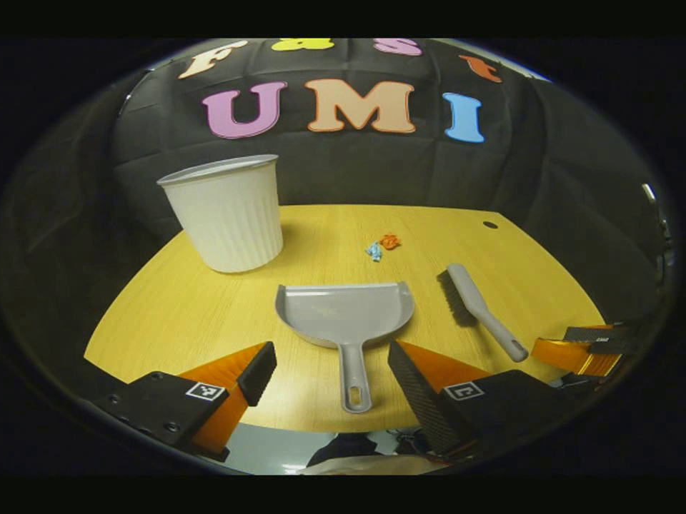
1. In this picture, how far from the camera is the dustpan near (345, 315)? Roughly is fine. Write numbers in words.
thirty-five centimetres
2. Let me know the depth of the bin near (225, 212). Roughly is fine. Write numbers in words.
thirty-four centimetres
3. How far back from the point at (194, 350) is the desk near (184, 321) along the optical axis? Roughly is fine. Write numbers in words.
five centimetres
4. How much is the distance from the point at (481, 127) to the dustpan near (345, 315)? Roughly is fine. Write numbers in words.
eighty-five centimetres
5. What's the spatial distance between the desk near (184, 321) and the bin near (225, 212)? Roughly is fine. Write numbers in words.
twenty-three centimetres
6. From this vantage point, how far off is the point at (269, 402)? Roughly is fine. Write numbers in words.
twenty-one centimetres
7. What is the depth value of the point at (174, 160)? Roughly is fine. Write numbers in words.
sixty centimetres
